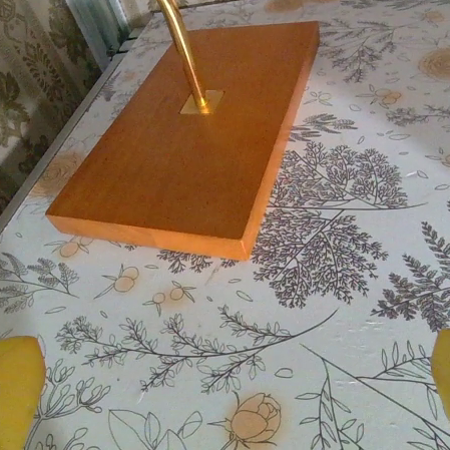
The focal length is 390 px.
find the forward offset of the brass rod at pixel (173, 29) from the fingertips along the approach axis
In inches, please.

About 6.8 in along the axis.

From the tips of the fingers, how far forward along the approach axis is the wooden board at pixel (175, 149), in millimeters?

It's 155 mm.

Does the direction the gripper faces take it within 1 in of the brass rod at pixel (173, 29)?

No

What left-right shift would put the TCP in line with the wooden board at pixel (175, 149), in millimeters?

From here, 34 mm to the left.

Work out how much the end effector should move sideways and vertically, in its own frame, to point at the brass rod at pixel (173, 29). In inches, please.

It's 1.3 in to the left and 2.7 in up.

